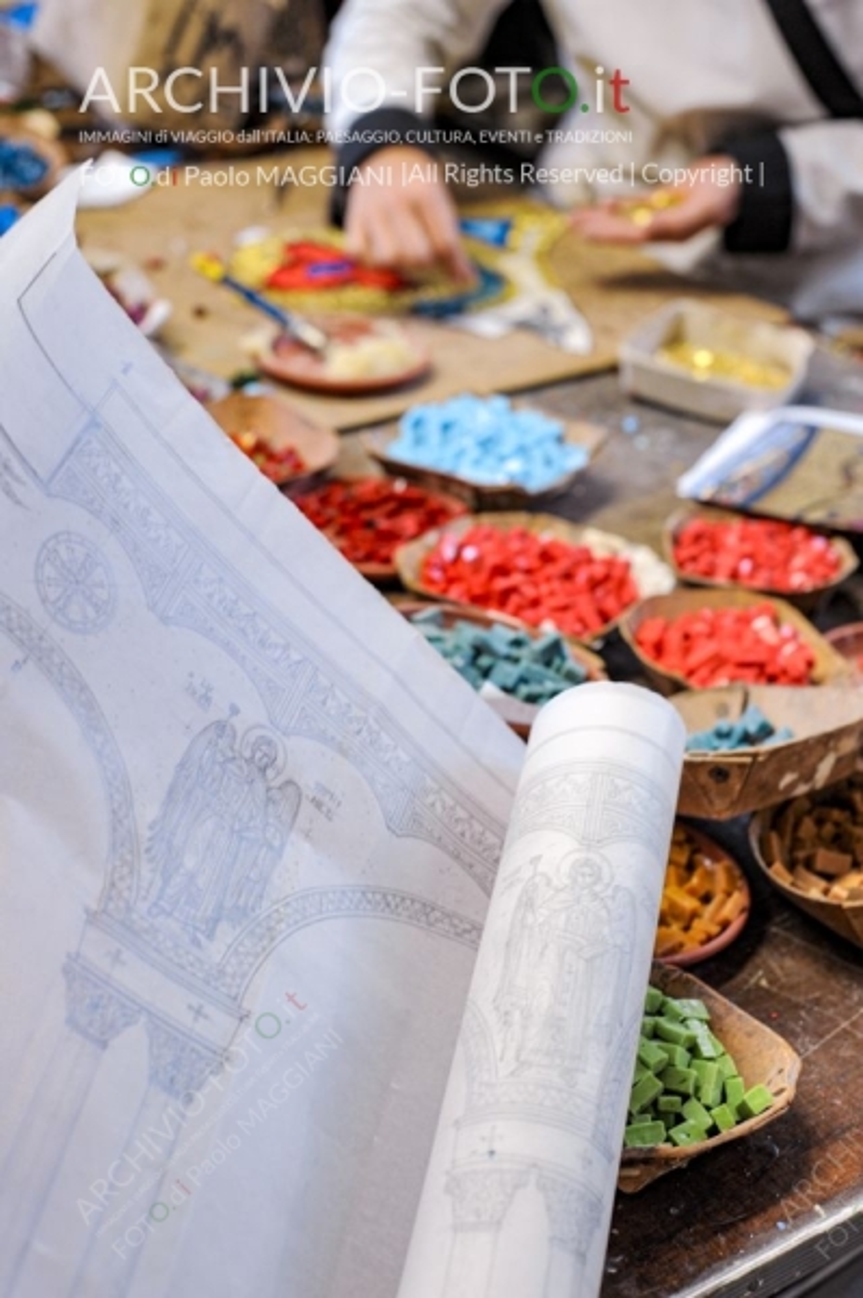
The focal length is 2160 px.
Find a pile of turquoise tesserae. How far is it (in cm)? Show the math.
Location: (487, 442)
Edge pixels: (399, 431), (587, 457)
Size in the image = √((587 - 399)² + (457 - 431)²) = 190 px
Physical size ≈ 15.4 cm
Depth = focal length · physical size / size in the image = 2160 · 15.4 / 190 = 175.1 cm
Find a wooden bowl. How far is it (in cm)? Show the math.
Location: (546, 528)
Edge pixels: (399, 548), (667, 565)
Size in the image = √((667 - 399)² + (565 - 548)²) = 269 px
Physical size ≈ 19.6 cm
Depth = focal length · physical size / size in the image = 2160 · 19.6 / 269 = 157.4 cm
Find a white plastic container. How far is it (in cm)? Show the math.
Location: (714, 338)
Edge pixels: (619, 358), (807, 362)
Size in the image = √((807 - 619)² + (362 - 358)²) = 188 px
Physical size ≈ 16.6 cm
Depth = focal length · physical size / size in the image = 2160 · 16.6 / 188 = 190.7 cm
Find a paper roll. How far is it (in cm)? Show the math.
Location: (552, 1009)
Edge pixels: (492, 1294), (621, 689)
Size in the image = √((621 - 492)² + (1294 - 689)²) = 619 px
Physical size ≈ 30.4 cm
Depth = focal length · physical size / size in the image = 2160 · 30.4 / 619 = 106.1 cm
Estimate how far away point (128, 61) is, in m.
2.473
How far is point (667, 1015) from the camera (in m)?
1.188
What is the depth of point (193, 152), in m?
2.488
